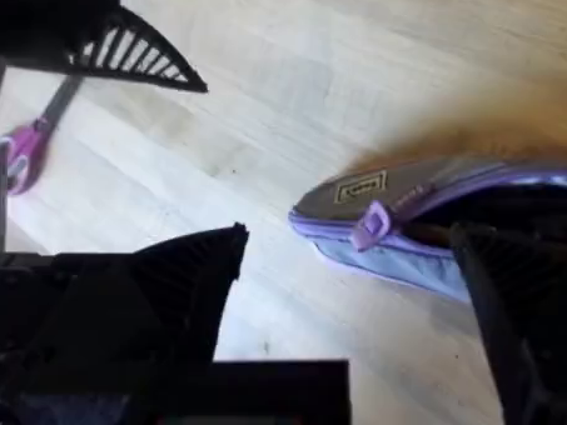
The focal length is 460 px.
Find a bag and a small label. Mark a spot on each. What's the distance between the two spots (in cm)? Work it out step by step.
Bag: pixel (376, 218), depth ≈ 25.5 cm
Small label: pixel (367, 185), depth ≈ 31.2 cm
Gap across the image ≈ 1.9 cm
Depth gap = 31.2 - 25.5 = 5.7 cm
Total distance = √(gap across the image² + depth gap²) = √(1.9² + 5.7²) = 6.0 cm
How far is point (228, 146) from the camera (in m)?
0.434
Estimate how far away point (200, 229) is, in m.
0.450
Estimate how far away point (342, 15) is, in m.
0.381
